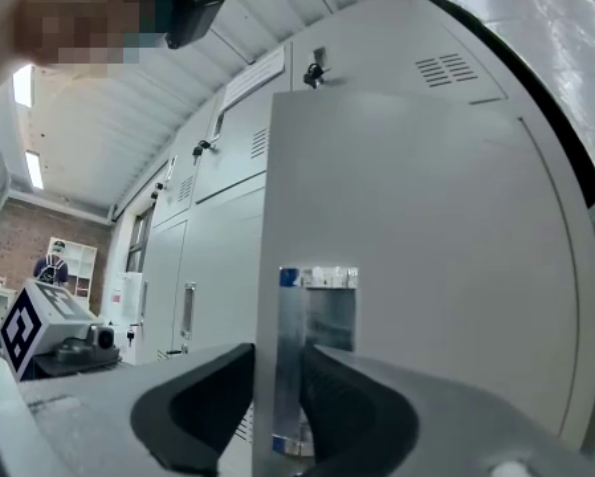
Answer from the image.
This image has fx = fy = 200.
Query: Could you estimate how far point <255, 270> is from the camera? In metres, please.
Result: Approx. 0.270 meters
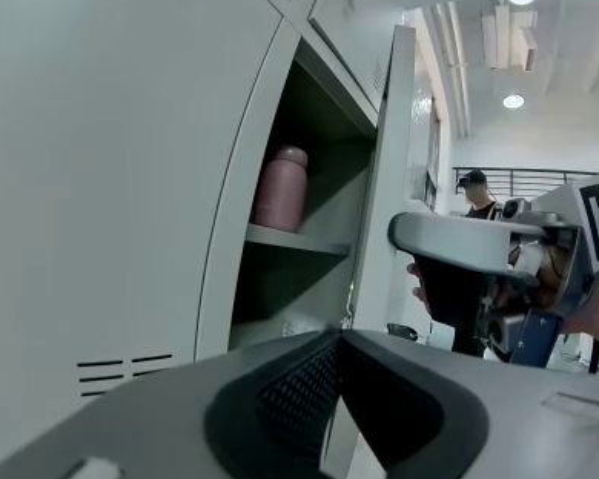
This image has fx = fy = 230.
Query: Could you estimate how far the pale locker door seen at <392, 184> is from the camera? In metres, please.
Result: Approx. 0.152 meters
